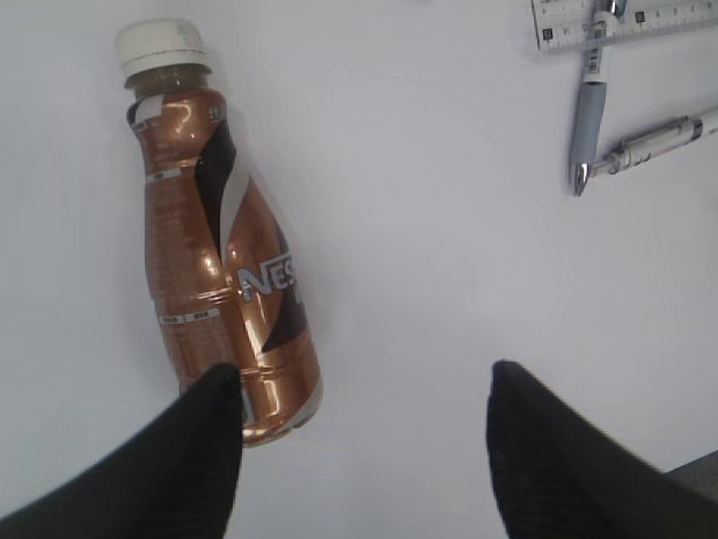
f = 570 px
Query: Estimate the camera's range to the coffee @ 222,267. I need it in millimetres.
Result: The camera is 209 millimetres from the coffee @ 222,267.
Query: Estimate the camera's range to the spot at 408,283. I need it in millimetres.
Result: The camera is 283 millimetres from the spot at 408,283.
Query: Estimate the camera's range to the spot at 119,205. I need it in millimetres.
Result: The camera is 249 millimetres from the spot at 119,205.
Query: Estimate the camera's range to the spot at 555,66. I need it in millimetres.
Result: The camera is 280 millimetres from the spot at 555,66.
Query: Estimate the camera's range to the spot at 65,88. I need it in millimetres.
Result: The camera is 237 millimetres from the spot at 65,88.
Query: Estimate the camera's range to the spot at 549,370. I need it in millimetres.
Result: The camera is 308 millimetres from the spot at 549,370.
